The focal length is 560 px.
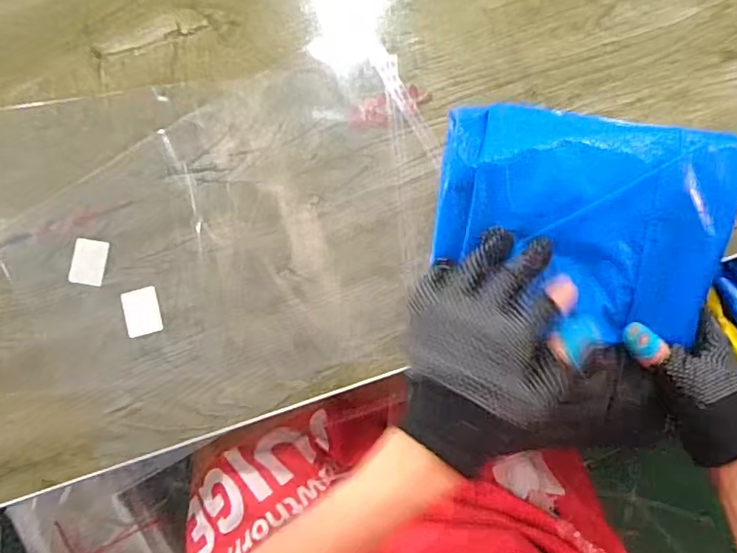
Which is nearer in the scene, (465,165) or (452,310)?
(452,310)

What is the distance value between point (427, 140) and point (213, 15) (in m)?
0.23

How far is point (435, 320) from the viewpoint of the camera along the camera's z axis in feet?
1.15

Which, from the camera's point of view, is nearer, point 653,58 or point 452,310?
point 452,310

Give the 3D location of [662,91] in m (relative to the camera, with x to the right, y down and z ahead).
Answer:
(0.244, -0.150, 0.455)

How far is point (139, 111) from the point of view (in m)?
0.54

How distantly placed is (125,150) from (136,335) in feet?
0.54

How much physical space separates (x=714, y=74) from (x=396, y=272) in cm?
30.7

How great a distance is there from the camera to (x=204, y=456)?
20.58 inches

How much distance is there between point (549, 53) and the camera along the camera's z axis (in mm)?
480

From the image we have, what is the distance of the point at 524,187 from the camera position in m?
0.38

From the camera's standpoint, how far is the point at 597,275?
0.37 m

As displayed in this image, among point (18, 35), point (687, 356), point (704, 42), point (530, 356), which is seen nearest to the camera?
point (530, 356)

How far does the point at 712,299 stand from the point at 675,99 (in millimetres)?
167

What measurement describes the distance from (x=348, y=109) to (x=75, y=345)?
0.31 metres

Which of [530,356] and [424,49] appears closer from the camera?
[530,356]

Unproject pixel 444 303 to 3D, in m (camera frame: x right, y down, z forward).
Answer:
(0.051, 0.018, 0.356)

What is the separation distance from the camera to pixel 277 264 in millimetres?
493

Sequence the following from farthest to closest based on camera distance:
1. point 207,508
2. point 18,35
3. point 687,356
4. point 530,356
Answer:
point 18,35
point 207,508
point 687,356
point 530,356

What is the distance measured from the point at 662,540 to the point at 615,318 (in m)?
0.59

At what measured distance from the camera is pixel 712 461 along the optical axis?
370 mm

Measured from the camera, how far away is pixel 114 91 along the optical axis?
55.0cm

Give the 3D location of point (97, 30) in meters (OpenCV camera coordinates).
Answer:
(-0.239, -0.218, 0.564)
